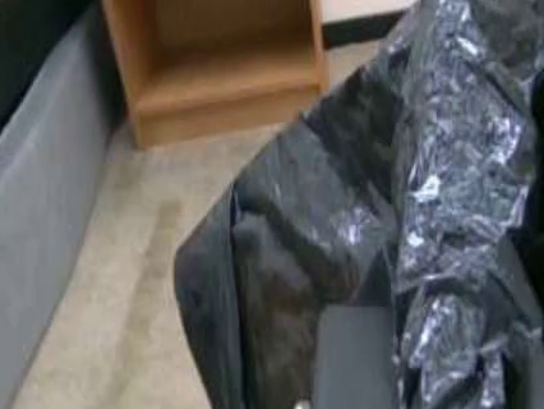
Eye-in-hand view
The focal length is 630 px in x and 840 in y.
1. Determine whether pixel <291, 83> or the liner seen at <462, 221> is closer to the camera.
the liner seen at <462, 221>
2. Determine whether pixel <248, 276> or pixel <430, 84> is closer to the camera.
pixel <430, 84>
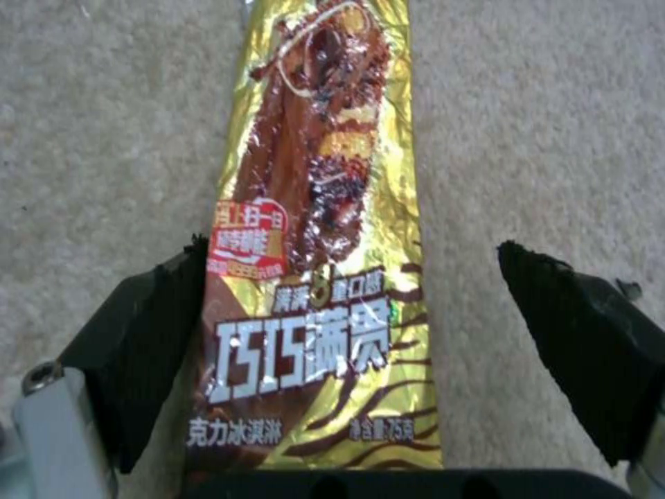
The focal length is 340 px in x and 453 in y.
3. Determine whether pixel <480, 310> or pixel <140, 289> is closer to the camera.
pixel <140, 289>
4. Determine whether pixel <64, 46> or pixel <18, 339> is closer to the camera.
pixel <18, 339>
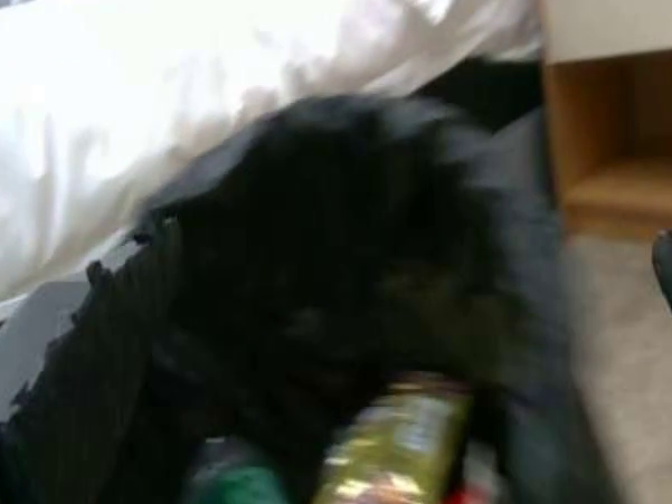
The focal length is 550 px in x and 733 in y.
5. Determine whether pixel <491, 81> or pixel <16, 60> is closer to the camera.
pixel <16, 60>
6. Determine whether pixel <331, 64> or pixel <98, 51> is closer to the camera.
pixel <98, 51>
